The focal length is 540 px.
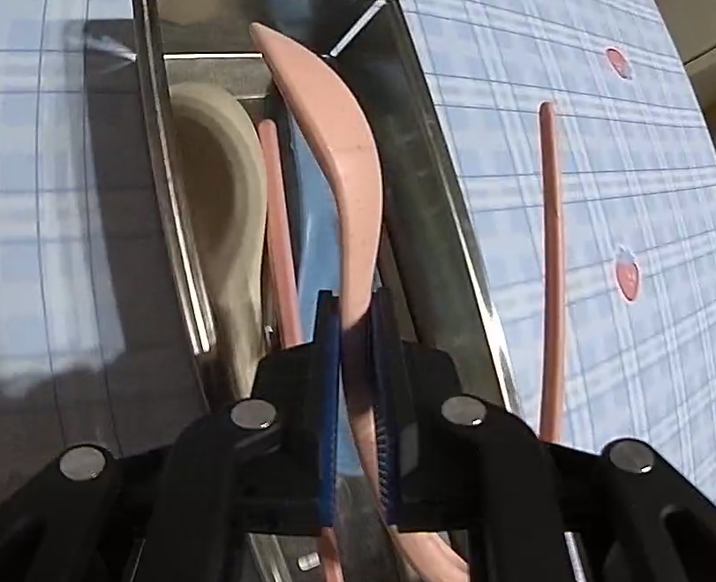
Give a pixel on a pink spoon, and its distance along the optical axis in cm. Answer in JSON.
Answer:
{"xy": [342, 158], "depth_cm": 10.9}

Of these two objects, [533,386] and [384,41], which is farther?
[533,386]

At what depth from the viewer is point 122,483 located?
7.0 centimetres

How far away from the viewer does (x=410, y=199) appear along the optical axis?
186mm

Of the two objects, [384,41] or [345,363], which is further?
[384,41]

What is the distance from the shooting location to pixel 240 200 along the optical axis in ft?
0.530

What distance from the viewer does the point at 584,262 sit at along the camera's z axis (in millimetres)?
261

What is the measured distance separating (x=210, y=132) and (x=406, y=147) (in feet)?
0.220

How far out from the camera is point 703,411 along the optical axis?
1.003ft

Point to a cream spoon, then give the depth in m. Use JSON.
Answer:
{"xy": [219, 176], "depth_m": 0.159}

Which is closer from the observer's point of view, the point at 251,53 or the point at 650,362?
the point at 251,53

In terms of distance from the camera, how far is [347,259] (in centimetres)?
11.1

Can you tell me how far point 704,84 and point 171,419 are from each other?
1857 mm

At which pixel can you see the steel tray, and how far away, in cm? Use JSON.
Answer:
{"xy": [444, 176], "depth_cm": 17.1}

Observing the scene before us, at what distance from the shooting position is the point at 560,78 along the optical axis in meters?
0.283

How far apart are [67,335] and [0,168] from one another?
0.182 feet

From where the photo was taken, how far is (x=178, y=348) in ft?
0.530

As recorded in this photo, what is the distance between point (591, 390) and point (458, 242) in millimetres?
132

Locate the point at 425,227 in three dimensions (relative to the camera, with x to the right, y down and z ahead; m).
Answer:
(0.023, -0.021, 0.183)

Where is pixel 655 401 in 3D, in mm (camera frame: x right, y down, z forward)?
(169, 71, 278)
